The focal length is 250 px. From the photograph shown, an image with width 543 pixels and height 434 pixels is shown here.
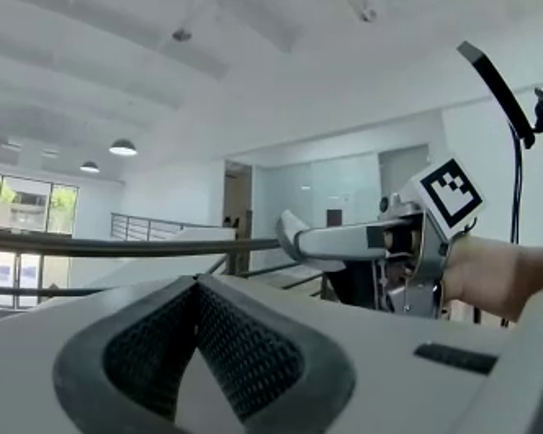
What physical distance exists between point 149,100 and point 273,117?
2.85 meters

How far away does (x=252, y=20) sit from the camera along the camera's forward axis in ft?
8.48

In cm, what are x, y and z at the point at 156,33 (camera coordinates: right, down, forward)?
(-166.8, -281.8, 282.6)

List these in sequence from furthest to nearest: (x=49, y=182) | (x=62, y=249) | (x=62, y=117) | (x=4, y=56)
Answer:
(x=49, y=182)
(x=62, y=117)
(x=4, y=56)
(x=62, y=249)

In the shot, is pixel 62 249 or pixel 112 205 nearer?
pixel 62 249

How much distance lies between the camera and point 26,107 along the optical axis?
3.60 meters

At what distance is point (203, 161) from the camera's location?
505.0 centimetres

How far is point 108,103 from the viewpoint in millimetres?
4434

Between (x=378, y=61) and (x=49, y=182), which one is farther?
(x=49, y=182)

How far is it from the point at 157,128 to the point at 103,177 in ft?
8.50

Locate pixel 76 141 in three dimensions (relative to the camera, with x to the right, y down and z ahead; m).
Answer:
(-5.649, -1.988, 5.486)

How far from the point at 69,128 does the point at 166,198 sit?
3497 mm

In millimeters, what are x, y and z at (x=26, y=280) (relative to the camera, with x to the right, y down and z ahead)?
(-8099, 2862, 6099)

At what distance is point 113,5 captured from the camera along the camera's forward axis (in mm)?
2085

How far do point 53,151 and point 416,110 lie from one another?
810.3 centimetres

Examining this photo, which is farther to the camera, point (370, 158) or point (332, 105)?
point (370, 158)

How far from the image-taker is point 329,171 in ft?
17.92

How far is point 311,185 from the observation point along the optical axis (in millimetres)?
5683

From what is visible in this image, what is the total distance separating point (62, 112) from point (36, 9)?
116.82 inches

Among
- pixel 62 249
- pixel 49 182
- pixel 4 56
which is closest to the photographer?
pixel 62 249

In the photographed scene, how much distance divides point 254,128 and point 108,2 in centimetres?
301.4

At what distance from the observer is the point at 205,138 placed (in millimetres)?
4613

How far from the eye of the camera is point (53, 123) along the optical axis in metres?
4.53
